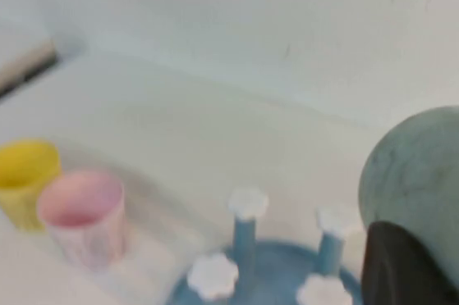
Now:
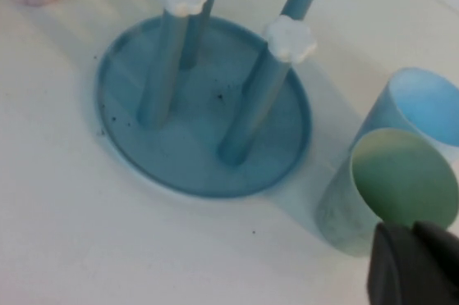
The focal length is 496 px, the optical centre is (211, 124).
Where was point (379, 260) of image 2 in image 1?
on the gripper
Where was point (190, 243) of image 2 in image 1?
out of view
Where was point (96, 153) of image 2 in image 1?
out of view
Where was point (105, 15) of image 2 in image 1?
[164, 263]
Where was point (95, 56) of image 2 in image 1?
out of view
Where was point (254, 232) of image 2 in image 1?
out of view
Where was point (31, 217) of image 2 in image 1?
out of view
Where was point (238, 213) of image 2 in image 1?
out of view
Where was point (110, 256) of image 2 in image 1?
out of view
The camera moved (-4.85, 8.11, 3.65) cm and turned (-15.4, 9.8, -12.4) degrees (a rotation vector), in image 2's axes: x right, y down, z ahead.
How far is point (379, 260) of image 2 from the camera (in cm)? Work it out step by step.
In image 1: it moves with the camera, so can't triangulate
Depth ≈ 11.1 cm
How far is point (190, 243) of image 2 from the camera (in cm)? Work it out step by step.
In image 1: out of view, so can't triangulate
Depth ≈ 36.0 cm
